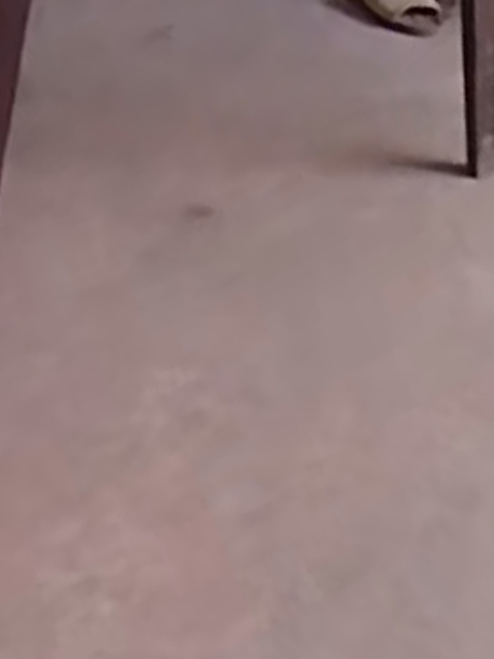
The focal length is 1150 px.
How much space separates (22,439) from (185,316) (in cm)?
24.6

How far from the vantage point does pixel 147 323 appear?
1.21 meters

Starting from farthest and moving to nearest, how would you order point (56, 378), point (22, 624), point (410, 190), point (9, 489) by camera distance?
point (410, 190), point (56, 378), point (9, 489), point (22, 624)

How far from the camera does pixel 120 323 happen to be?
47.05 inches

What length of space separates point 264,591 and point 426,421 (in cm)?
26.3

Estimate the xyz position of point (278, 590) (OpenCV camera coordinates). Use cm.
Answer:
(2.4, 20.7, 95.3)

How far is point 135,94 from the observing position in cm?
162.3

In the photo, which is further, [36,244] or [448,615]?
[36,244]

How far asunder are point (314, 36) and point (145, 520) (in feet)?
3.46

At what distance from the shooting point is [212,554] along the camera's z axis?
0.98 meters

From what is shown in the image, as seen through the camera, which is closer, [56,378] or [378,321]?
[56,378]

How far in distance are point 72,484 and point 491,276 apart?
22.40 inches

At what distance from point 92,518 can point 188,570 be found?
94 millimetres

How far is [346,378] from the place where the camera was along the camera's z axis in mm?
1158

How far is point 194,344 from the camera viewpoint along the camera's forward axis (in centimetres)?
118.2

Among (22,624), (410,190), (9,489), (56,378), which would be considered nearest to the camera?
(22,624)

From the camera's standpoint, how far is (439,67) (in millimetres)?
1685

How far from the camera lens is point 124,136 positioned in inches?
59.82

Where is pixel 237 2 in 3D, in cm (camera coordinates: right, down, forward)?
(-1.6, -55.9, 193.2)

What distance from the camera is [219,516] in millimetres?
1016

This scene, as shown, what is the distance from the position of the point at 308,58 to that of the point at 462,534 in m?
0.96

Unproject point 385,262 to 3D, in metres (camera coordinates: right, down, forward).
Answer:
(0.160, -0.078, 1.337)

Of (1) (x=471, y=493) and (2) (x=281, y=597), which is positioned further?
(1) (x=471, y=493)
